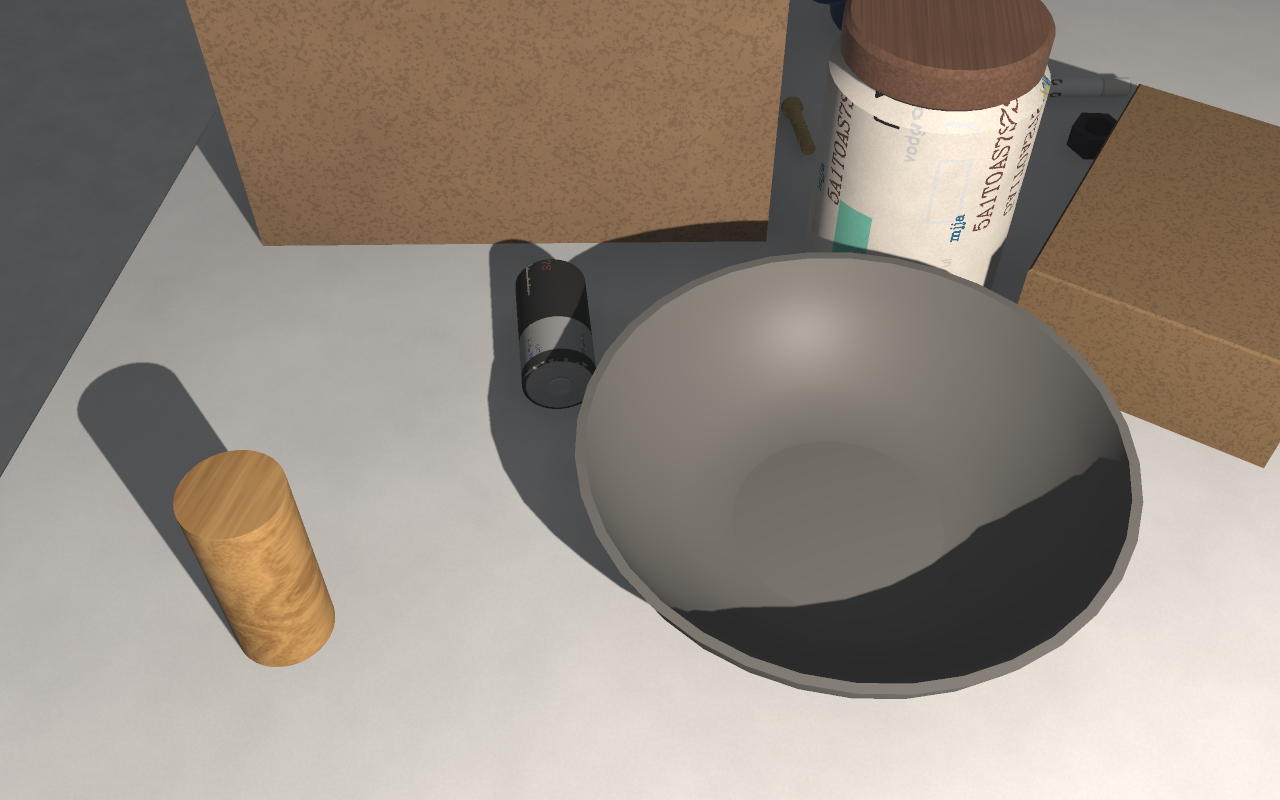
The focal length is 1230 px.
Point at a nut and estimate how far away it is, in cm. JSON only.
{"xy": [1090, 134], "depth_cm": 51.6}
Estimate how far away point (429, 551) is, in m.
0.393
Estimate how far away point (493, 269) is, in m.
0.479
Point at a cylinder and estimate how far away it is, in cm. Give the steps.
Position in the image: (256, 556)
Edges: (209, 582), (306, 534)
Apparent size = √((306 - 209)² + (582 - 534)²) = 108 px
Actual size ≈ 2.8 cm
Depth = focal length × actual size / apparent size = 1230 × 2.8 / 108 = 31.9 cm
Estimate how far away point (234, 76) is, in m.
0.429
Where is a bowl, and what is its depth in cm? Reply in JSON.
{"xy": [858, 474], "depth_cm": 40.7}
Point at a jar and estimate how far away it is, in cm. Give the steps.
Position in the image: (929, 130)
Edges: (823, 106), (1031, 148)
Apparent size = √((1031 - 823)² + (148 - 106)²) = 212 px
Actual size ≈ 6.9 cm
Depth = focal length × actual size / apparent size = 1230 × 6.9 / 212 = 40.0 cm
